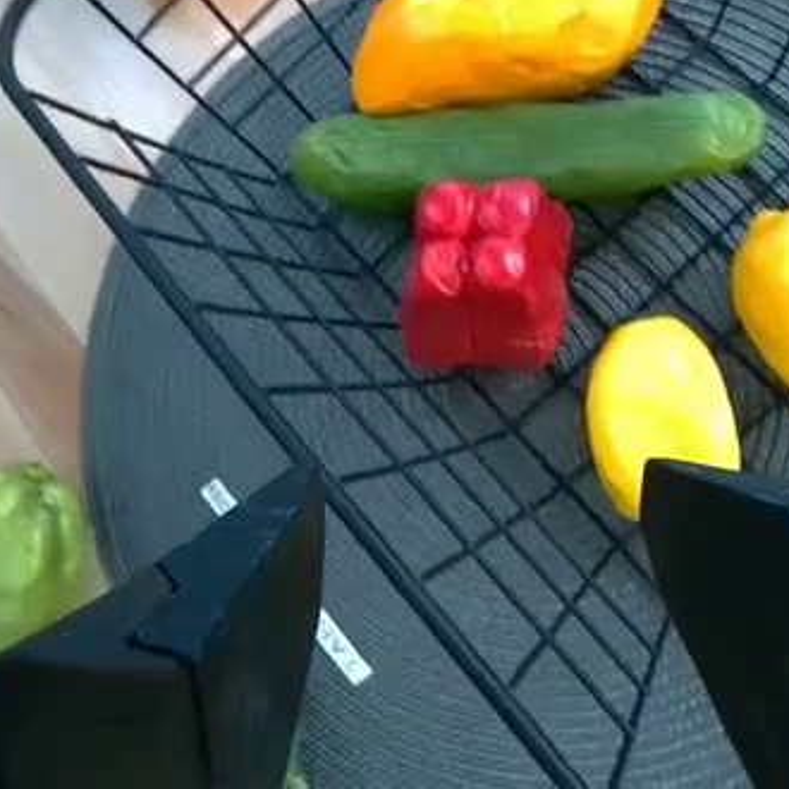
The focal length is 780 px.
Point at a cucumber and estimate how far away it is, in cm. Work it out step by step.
Pixel: (534, 144)
Endpoints: (293, 167), (765, 139)
Size in pixels = sqrt((765 - 293)^2 + (167 - 139)^2) = 473 px
Actual size: about 16.6 cm
Depth = focal length * actual size / size in pixels = 780 * 16.6 / 473 = 27.4 cm
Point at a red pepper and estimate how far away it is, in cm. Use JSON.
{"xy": [488, 276], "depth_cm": 23.3}
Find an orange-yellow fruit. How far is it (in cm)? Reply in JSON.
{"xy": [510, 15], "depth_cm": 26.5}
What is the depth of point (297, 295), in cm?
32.5
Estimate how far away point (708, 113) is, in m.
0.254
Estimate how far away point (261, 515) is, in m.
0.087
